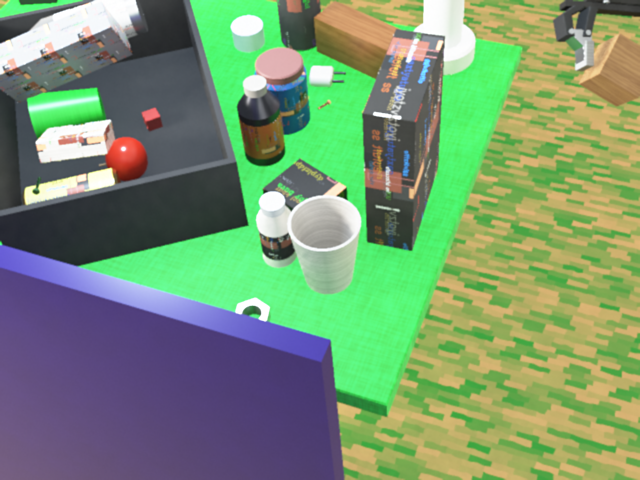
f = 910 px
* **camera depth of the block seen at 615,71 (centimeters):** 77
* **the jar seen at 287,86 depth (from camera) (centimeters):** 123
* **the box seen at 402,137 camera depth (centimeters):** 101
* **larger camera distance the surface at 192,77 or the cup seen at 325,232:** surface at 192,77
* **camera-to-surface at 420,187 distance (centimeters):** 112
